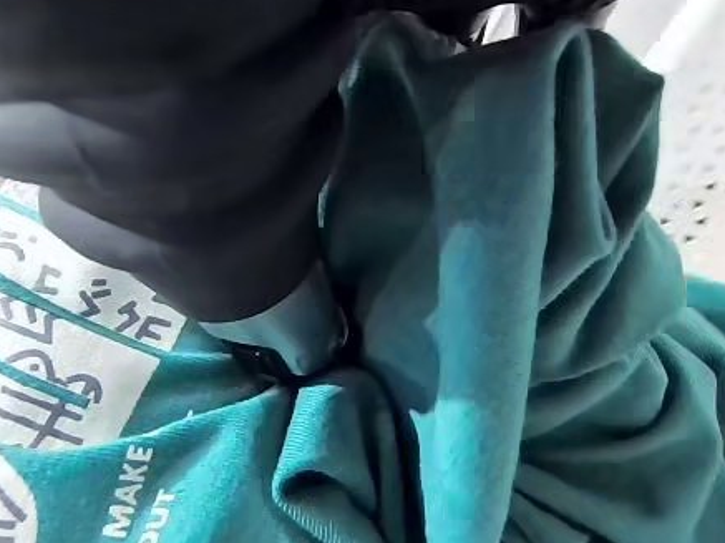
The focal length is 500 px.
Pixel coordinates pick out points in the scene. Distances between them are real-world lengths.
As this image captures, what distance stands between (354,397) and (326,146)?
0.141ft

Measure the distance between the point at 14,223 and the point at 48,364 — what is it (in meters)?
0.023

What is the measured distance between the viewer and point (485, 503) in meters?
0.071

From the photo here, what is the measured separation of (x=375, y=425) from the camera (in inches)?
3.26

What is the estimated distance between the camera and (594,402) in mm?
88

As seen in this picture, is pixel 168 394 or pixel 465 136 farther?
pixel 168 394

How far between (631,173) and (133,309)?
8.2cm

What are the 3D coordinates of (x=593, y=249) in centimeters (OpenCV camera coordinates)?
(3.0, -0.3, 6.7)

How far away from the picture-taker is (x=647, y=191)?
7.3cm

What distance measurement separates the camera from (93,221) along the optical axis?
0.203 feet

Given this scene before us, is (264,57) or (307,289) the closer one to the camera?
(264,57)

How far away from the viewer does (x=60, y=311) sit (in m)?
0.079

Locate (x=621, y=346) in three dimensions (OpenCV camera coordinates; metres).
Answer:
(0.042, 0.012, 0.081)

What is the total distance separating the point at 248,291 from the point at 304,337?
0.058ft

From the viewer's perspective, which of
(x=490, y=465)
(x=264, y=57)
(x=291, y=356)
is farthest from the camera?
(x=291, y=356)

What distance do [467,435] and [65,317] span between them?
64mm

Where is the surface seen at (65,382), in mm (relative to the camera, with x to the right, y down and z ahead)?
(-47, 18, 78)

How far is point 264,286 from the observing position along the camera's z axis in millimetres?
77

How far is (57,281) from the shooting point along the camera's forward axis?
78mm

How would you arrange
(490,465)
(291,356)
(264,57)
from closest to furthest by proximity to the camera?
(264,57), (490,465), (291,356)

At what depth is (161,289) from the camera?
0.077 meters

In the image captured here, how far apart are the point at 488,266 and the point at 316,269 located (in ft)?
0.098

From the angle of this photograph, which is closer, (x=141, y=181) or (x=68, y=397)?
(x=141, y=181)
